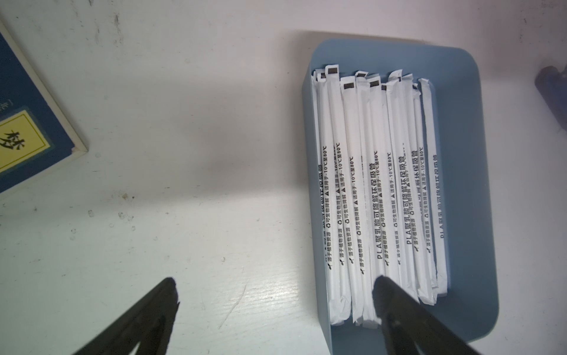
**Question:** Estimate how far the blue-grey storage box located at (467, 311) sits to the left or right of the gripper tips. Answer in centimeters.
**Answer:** 20.4 centimeters right

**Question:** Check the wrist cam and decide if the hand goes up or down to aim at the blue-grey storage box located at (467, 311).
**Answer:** down

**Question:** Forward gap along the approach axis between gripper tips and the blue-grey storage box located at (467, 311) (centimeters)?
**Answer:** 6.7 centimeters

